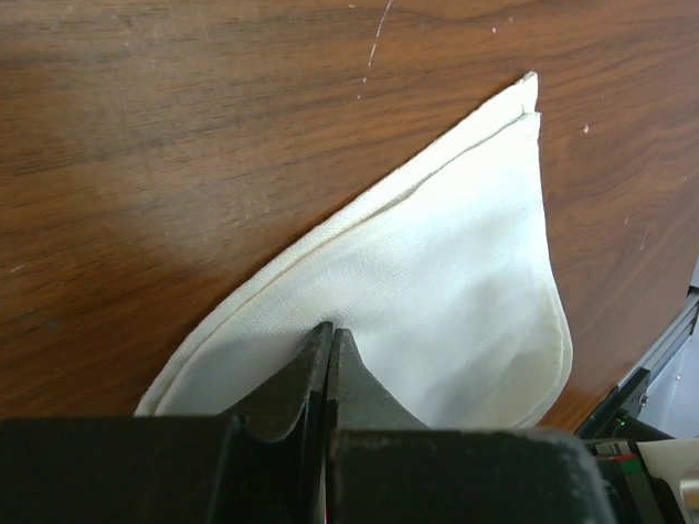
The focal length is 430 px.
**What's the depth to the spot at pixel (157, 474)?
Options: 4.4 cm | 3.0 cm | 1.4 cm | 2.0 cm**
3.0 cm

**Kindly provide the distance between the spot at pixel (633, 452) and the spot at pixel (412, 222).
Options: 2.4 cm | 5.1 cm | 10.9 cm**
10.9 cm

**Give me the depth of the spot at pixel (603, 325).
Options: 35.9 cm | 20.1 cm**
35.9 cm

